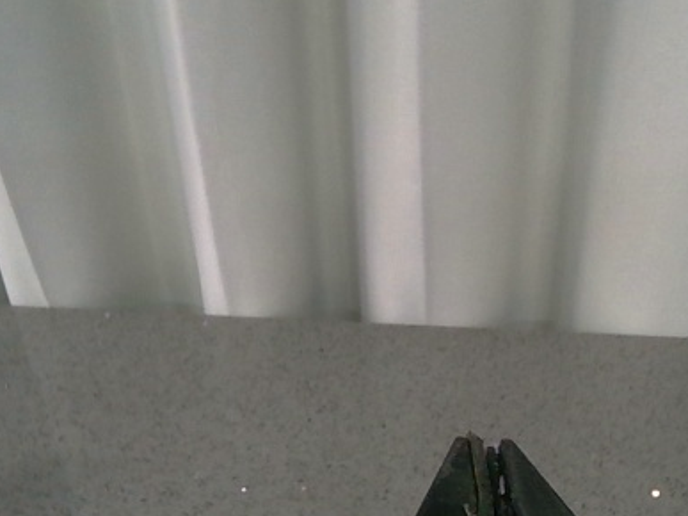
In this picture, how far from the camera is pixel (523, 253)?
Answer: 59.8 centimeters.
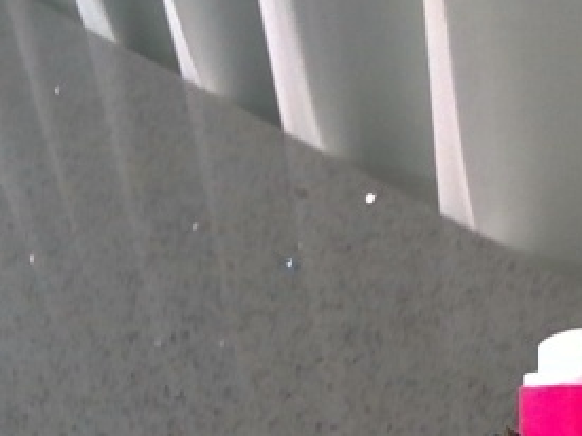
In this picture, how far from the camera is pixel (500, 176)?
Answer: 49.4 centimeters.
